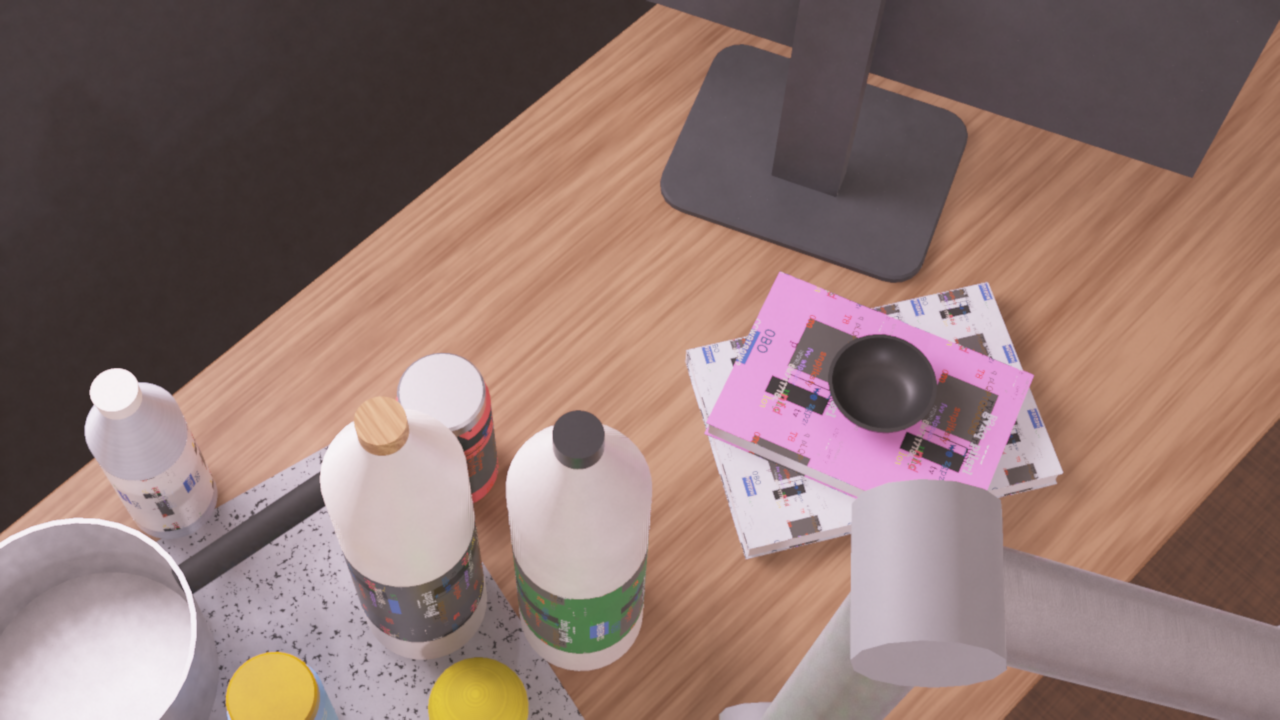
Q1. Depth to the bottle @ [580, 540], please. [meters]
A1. Around 1.07 m

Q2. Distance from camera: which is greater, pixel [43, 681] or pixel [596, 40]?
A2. Pixel [596, 40]

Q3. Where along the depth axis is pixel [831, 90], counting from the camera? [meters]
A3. Around 1.34 m

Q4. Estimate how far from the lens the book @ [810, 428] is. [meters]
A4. Around 1.33 m

